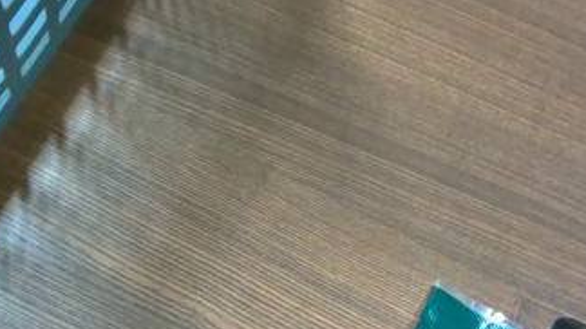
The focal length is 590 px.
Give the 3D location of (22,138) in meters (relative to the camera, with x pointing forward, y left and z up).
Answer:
(0.325, 0.156, 0.015)

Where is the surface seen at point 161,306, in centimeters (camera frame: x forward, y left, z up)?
(31.2, 7.1, -7.6)

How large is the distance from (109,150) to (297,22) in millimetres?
148

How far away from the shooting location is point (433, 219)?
0.36 metres

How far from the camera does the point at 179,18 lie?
1.213 ft

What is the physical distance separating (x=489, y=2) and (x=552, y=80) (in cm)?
6.9

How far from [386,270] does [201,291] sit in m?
0.11

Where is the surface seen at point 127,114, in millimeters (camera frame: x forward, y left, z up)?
(342, 99, 30)

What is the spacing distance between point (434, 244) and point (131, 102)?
0.652ft

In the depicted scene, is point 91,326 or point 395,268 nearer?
point 91,326

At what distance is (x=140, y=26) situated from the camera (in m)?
0.36

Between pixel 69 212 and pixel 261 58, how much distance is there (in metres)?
0.15

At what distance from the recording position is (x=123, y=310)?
1.008ft

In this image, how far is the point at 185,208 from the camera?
33.1cm

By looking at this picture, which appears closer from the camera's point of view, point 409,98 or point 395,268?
point 395,268

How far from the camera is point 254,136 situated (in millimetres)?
354

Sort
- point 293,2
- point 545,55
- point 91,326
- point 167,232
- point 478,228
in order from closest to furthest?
1. point 91,326
2. point 167,232
3. point 478,228
4. point 293,2
5. point 545,55

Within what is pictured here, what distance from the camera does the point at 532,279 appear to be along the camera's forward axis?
0.36 m

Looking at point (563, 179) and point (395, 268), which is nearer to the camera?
point (395, 268)

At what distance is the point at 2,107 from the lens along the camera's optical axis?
28.0cm

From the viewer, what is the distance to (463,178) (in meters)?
0.37

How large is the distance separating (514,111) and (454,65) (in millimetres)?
48

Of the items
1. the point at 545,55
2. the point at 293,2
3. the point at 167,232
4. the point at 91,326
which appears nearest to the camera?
the point at 91,326
